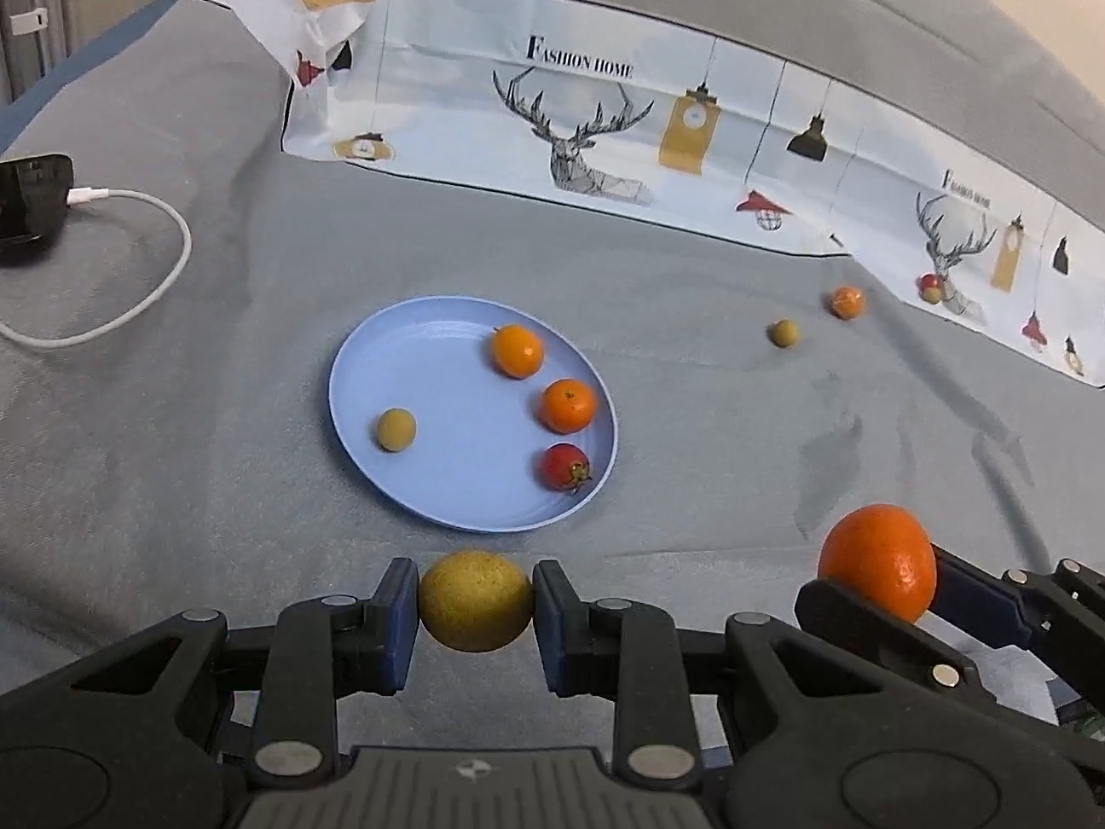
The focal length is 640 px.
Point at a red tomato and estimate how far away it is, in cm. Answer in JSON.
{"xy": [566, 466], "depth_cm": 40.2}
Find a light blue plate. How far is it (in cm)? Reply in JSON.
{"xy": [411, 380], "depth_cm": 43.8}
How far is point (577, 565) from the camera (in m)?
0.383
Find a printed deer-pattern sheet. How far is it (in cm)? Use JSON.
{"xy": [668, 140], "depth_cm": 69.8}
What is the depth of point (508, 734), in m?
0.315
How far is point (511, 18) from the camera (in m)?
0.599
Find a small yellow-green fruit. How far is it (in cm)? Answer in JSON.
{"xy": [476, 602], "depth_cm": 12.8}
